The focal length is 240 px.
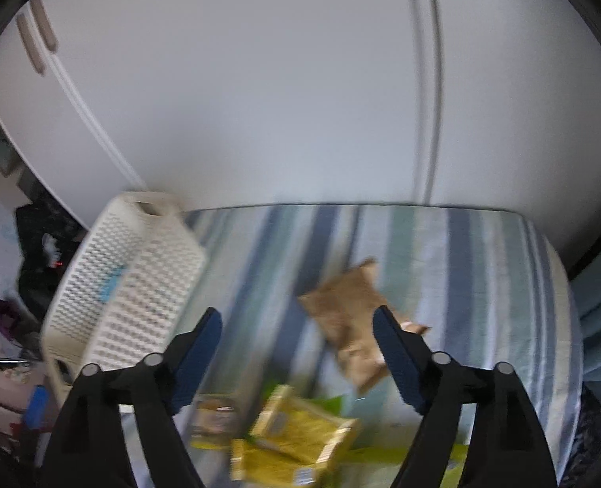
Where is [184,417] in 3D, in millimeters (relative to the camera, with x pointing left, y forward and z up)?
(138, 212, -207)

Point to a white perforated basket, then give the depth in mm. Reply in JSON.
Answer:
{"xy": [136, 289], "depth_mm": 210}

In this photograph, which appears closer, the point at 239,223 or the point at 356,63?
the point at 356,63

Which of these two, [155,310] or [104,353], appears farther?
[155,310]

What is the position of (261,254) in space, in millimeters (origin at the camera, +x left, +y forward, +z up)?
(50, 314, -14)

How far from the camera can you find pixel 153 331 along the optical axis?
23.6cm

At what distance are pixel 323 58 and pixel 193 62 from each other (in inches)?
4.29

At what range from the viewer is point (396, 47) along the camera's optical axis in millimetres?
126

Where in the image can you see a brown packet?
[350,321]

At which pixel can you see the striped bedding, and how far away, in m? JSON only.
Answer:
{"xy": [476, 261], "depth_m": 0.231}

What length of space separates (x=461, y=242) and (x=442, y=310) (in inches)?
3.58

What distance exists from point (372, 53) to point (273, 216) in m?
0.25

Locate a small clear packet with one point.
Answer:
(215,419)

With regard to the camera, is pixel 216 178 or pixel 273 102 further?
pixel 216 178

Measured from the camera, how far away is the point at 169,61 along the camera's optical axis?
0.14 metres

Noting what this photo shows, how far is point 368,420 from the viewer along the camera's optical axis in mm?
179

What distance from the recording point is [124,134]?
221 mm

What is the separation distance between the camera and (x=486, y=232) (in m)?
0.24

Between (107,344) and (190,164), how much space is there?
23.4cm

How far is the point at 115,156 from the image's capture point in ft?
0.83

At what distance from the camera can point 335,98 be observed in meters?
0.18
